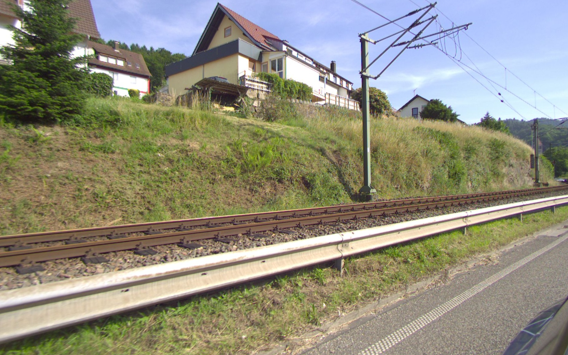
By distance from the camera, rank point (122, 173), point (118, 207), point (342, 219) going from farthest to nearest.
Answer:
point (122, 173) → point (118, 207) → point (342, 219)

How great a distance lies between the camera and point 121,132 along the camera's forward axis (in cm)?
1254

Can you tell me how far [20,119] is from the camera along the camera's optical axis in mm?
10929

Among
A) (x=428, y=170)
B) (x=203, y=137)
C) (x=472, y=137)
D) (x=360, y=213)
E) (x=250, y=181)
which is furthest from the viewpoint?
(x=472, y=137)

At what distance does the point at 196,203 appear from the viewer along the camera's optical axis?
1062 cm

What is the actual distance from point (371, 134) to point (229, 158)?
8.50 m

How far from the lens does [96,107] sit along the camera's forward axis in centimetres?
1328

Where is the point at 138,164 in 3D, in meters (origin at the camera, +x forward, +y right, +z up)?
(11.60, -5.31, 0.45)

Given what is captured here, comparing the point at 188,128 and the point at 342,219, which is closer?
the point at 342,219

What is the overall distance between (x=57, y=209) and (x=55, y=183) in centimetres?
116

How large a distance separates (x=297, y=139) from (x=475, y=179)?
15.9 m

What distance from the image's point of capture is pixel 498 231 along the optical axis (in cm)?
734

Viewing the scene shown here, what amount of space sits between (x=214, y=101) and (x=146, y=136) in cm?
816

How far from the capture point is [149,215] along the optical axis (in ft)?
30.9

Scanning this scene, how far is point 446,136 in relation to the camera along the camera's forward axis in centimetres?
2448

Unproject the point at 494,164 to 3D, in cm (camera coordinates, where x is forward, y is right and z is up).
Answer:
(2899, 1842, 109)

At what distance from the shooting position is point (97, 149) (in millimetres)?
11163

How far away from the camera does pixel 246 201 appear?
1176 cm

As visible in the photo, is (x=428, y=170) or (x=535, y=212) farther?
(x=428, y=170)

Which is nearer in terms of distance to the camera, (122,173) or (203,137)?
(122,173)

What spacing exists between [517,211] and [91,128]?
14.2 meters

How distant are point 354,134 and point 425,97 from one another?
51.9m

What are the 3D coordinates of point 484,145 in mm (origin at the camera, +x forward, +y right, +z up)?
(29612, 17995, 2751)
